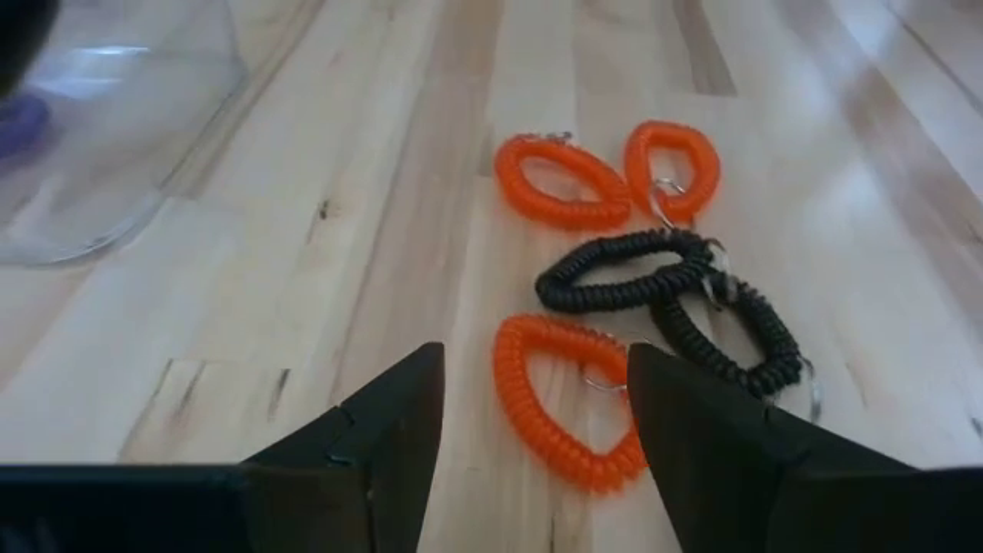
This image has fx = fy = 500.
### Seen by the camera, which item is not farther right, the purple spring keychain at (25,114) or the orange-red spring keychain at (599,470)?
the purple spring keychain

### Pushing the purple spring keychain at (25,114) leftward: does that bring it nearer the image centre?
no

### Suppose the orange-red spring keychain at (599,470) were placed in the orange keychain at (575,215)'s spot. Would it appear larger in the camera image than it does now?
no

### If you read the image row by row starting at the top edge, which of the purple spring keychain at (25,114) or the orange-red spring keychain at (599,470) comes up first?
the purple spring keychain

